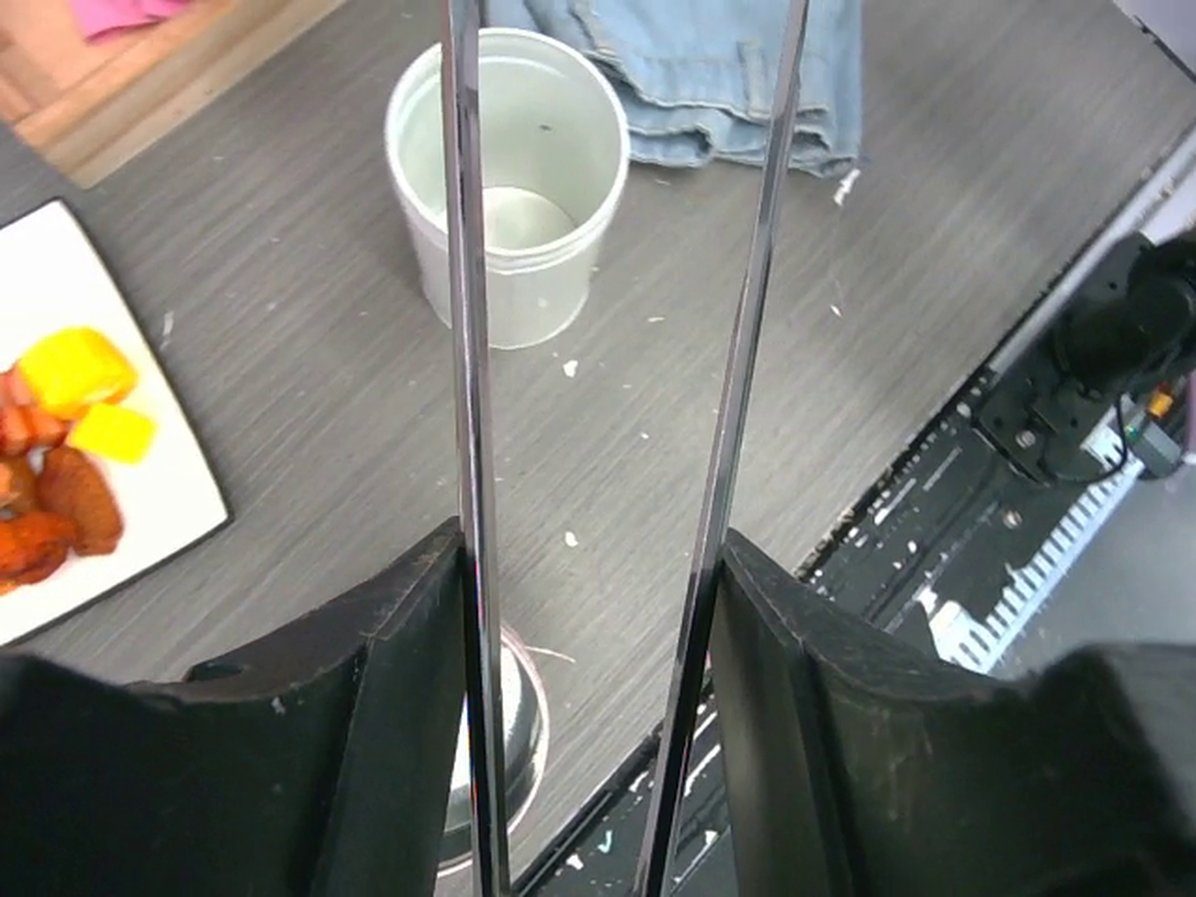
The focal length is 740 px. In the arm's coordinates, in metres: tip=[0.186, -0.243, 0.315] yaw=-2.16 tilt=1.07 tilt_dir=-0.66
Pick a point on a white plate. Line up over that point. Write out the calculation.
White plate: at (56, 284)
Spot straight below the gripper: (521, 569)
Gap right in the picture ≈ -0.269 m
Gap up in the picture ≈ 0.154 m
Picture right, in the arm's axes = (cos(yaw), sin(yaw)) = (cos(-2.16), sin(-2.16)) = (-0.556, -0.831)
Picture up, in the arm's axes = (-sin(yaw), cos(yaw)) = (0.831, -0.556)
Move = gap right × picture right + gap up × picture up = -0.269 × (-0.556, -0.831) + 0.154 × (0.831, -0.556) = (0.278, 0.138) m
New position = tip + move = (0.186, -0.243) + (0.278, 0.138) = (0.464, -0.105) m
Length of the move = √(0.278² + 0.138²) = 0.310 m
Already lined up (within 0.02 m)? 0.310 ≥ 0.02, so no
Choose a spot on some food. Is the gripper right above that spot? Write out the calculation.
Food: at (71, 490)
Spot straight below the gripper: (521, 569)
Gap right in the picture ≈ -0.242 m
Gap up in the picture ≈ 0.037 m
Picture right, in the arm's axes = (cos(yaw), sin(yaw)) = (cos(-2.16), sin(-2.16)) = (-0.556, -0.831)
Picture up, in the arm's axes = (-sin(yaw), cos(yaw)) = (0.831, -0.556)
Move = gap right × picture right + gap up × picture up = -0.242 × (-0.556, -0.831) + 0.037 × (0.831, -0.556) = (0.165, 0.181) m
New position = tip + move = (0.186, -0.243) + (0.165, 0.181) = (0.351, -0.062) m
Length of the move = √(0.165² + 0.181²) = 0.245 m
Lined up (within 0.02 m)? 0.245 ≥ 0.02, so no
